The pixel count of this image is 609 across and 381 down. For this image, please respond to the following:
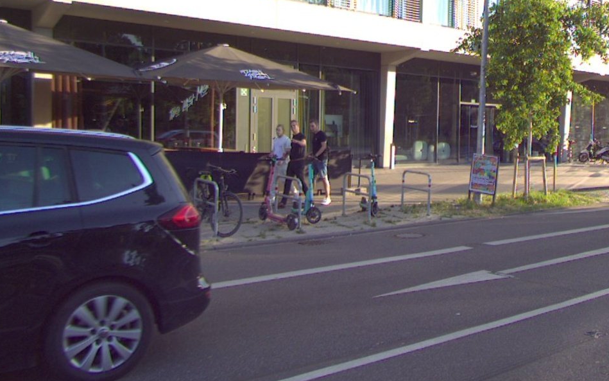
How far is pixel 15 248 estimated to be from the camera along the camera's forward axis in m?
4.12

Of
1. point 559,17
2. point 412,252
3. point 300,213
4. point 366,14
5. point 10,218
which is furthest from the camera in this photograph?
point 366,14

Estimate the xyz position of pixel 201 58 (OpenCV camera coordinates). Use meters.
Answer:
(-2.30, -2.95, 15.20)

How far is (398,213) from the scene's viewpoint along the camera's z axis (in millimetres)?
12936

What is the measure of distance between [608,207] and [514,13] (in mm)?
4968

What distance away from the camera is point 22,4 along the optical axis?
16899 mm

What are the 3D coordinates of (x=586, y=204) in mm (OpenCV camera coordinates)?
(6986, 376, 14933)

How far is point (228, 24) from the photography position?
61.3 feet

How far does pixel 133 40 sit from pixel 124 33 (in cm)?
30

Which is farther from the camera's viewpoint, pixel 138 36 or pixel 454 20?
pixel 454 20

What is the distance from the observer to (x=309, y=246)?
9.81m

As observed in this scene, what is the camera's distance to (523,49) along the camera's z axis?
46.3 feet

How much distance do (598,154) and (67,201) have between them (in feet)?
97.7

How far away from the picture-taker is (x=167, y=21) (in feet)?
61.4

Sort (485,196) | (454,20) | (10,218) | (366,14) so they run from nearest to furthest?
1. (10,218)
2. (485,196)
3. (366,14)
4. (454,20)

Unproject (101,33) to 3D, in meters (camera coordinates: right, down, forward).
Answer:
(-5.44, -4.16, 18.48)

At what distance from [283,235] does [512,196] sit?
23.2 feet

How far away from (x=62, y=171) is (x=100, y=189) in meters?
0.32

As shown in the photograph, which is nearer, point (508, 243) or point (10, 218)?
point (10, 218)

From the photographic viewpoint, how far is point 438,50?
2308 cm

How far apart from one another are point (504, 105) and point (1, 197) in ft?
39.9

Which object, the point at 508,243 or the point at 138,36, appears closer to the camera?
the point at 508,243

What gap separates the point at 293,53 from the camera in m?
21.6
